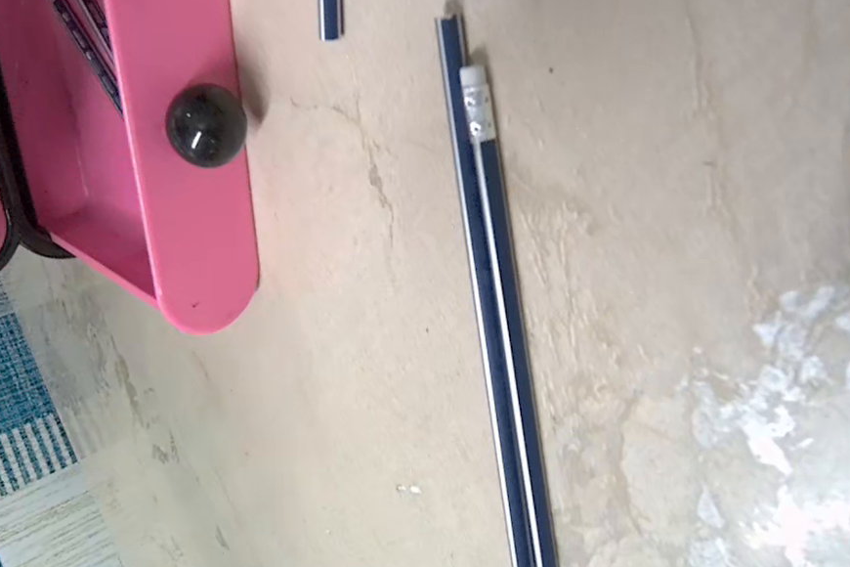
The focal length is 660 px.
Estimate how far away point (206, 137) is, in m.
0.255
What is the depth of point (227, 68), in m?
0.277
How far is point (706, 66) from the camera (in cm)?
14.2
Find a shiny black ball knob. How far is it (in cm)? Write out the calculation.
Position in the image: (207, 121)
Edges: (166, 125), (246, 125)
Size in the image = 246 - 166 = 80 px
Real size ≈ 3.0 cm
Depth = focal length * real size / size in the image = 660 * 3.0 / 80 = 24.8 cm
